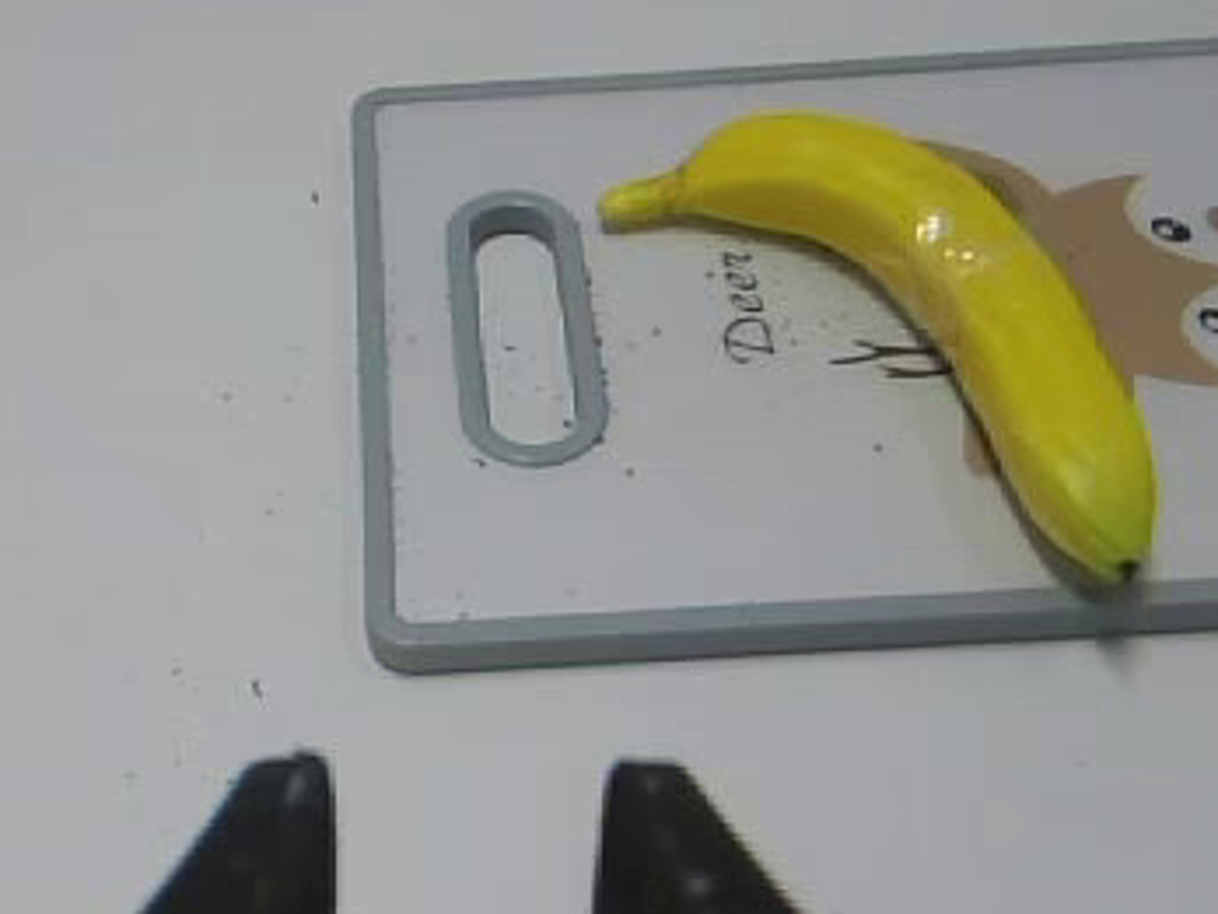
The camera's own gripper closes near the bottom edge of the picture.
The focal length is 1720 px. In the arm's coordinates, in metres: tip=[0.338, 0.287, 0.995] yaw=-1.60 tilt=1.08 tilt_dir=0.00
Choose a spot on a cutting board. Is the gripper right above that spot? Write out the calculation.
Cutting board: at (652, 442)
Going straight down, the gripper lands: below the picture
Gap right in the picture: about 0.044 m
Gap up in the picture: about 0.234 m
Picture right, in the arm's axes = (cos(yaw), sin(yaw)) = (cos(-1.60), sin(-1.60)) = (-0.029, -1.000)
Picture up, in the arm's axes = (-sin(yaw), cos(yaw)) = (1.000, -0.029)
Move = gap right * picture right + gap up * picture up = 0.044 * (-0.029, -1.000) + 0.234 * (1.000, -0.029) = (0.233, -0.051) m
New position = tip + move = (0.338, 0.287) + (0.233, -0.051) = (0.571, 0.236) m
Distance to move = sqrt(0.233^2 + (-0.051)^2) = 0.239 m
Lined up (within 0.02 m)? 0.239 >= 0.02, so no
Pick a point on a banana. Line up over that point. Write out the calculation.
Banana: at (848, 187)
Going straight down, the gripper lands: below the picture
Gap right in the picture: about 0.100 m
Gap up in the picture: about 0.303 m
Picture right, in the arm's axes = (cos(yaw), sin(yaw)) = (cos(-1.60), sin(-1.60)) = (-0.029, -1.000)
Picture up, in the arm's axes = (-sin(yaw), cos(yaw)) = (1.000, -0.029)
Move = gap right * picture right + gap up * picture up = 0.100 * (-0.029, -1.000) + 0.303 * (1.000, -0.029) = (0.300, -0.109) m
New position = tip + move = (0.338, 0.287) + (0.300, -0.109) = (0.638, 0.178) m
Distance to move = sqrt(0.300^2 + (-0.109)^2) = 0.319 m
Lined up to begin with (within 0.02 m)? 0.319 >= 0.02, so no
